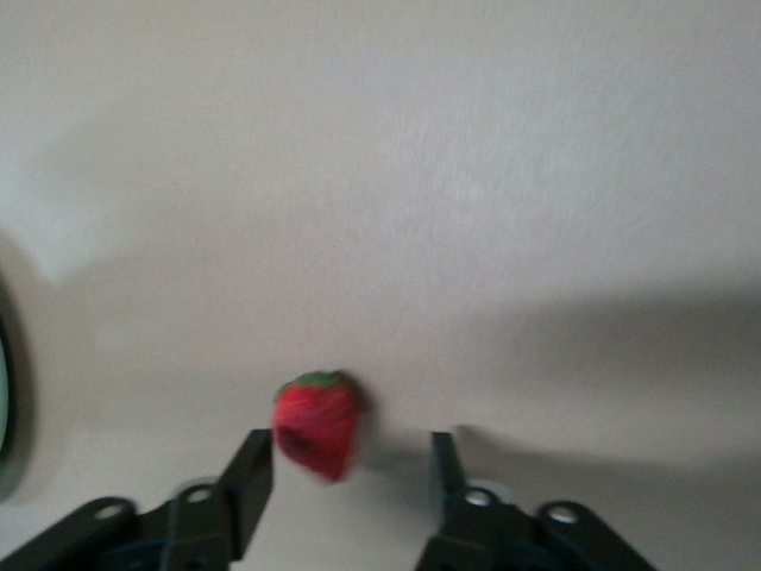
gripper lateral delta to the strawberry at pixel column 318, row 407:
12 mm left
